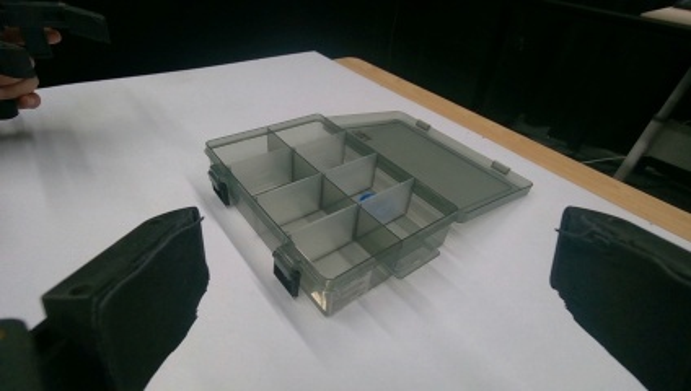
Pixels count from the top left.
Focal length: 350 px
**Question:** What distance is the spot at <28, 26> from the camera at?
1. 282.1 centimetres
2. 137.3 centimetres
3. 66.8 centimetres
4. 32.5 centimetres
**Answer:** 4

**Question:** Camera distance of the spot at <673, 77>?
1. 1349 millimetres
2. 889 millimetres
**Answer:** 1

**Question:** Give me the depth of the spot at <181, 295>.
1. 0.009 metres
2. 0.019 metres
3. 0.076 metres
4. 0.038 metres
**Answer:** 3

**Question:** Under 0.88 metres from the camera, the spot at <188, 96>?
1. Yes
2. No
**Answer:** 1

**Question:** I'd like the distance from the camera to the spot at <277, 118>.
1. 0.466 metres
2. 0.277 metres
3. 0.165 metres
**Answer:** 1

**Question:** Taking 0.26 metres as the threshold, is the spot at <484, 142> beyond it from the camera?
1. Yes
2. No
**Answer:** 1

